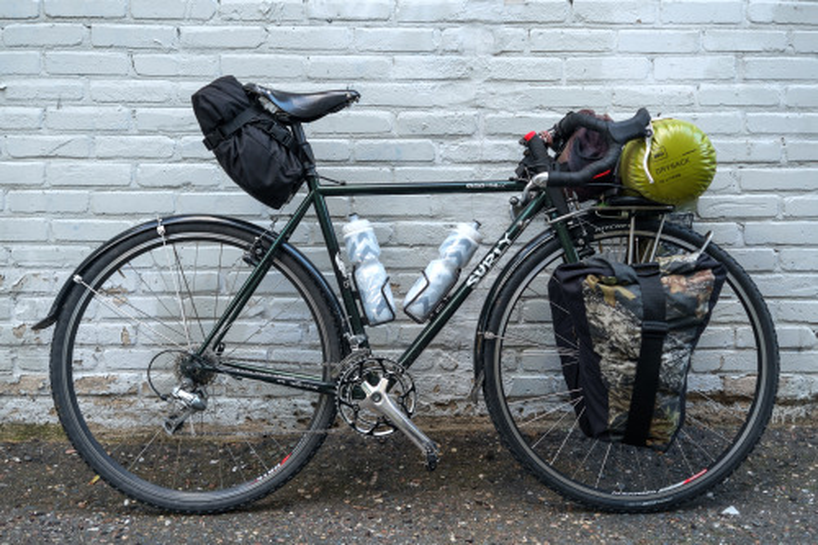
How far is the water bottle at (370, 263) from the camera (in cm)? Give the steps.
Opposite edges: (352, 214), (384, 324)
Real span ≈ 37.9 cm
Span in pixels = √((384 - 352)² + (324 - 214)²) = 115 px
Focal length ≈ 870 px
Depth = focal length × real span / span in pixels = 870 × 37.9 / 115 = 286.7 cm
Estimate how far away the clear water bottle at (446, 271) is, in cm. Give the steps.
Opposite edges: (477, 221), (410, 318)
Real span ≈ 39.3 cm
Span in pixels = √((477 - 410)² + (318 - 221)²) = 118 px
Depth = focal length × real span / span in pixels = 870 × 39.3 / 118 = 289.8 cm
